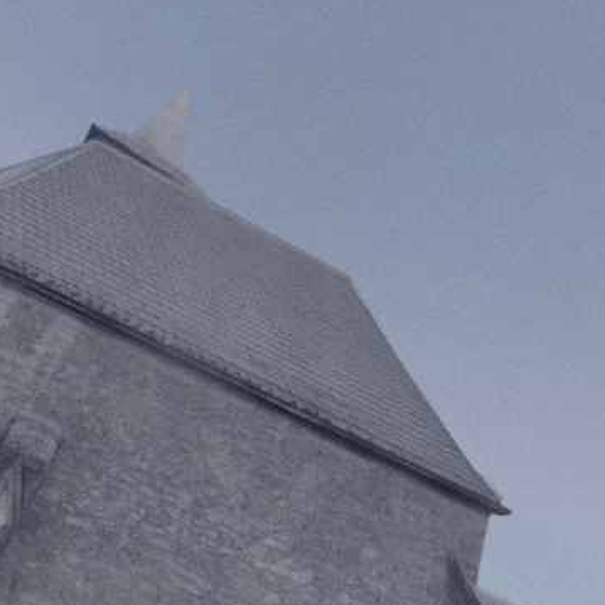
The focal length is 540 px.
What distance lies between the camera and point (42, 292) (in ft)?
23.8

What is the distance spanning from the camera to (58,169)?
399 inches

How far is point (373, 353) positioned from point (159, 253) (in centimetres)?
476

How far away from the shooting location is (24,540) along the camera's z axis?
633cm

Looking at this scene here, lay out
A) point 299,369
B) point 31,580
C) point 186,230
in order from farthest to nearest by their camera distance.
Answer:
1. point 186,230
2. point 299,369
3. point 31,580

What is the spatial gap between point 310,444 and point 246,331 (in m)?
2.26

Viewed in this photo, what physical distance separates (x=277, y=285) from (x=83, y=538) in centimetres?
623

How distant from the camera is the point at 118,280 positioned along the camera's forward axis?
27.8 feet

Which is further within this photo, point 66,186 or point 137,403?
point 66,186

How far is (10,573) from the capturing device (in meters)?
6.16

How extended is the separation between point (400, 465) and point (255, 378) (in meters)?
2.73

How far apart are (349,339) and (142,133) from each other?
38.7 ft

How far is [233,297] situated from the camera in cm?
1001

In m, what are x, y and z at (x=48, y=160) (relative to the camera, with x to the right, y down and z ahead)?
(-5.13, -2.84, 10.48)

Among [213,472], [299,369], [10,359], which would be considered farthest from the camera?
[299,369]

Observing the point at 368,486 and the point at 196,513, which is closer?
the point at 196,513

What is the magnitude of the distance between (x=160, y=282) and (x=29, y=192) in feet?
9.23

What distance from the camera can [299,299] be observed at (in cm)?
1134

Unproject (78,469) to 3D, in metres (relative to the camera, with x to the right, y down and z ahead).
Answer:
(-3.03, 2.26, 6.86)

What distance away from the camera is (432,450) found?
948 centimetres

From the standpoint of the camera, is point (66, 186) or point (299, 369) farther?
point (66, 186)

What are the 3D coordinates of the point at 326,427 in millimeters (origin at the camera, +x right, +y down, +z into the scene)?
(335, 1939, 8329)

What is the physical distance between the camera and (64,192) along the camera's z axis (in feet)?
31.7
